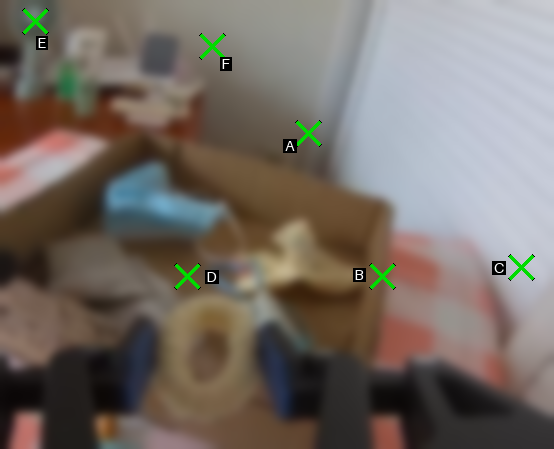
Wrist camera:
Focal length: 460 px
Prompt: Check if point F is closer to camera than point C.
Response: No

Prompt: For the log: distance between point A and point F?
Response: 310 mm

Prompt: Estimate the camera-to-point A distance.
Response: About 1111 mm.

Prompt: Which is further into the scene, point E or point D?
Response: Point E sits farther back.

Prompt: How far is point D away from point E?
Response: approx 652 mm

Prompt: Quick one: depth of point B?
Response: Point B sits about 314 mm away.

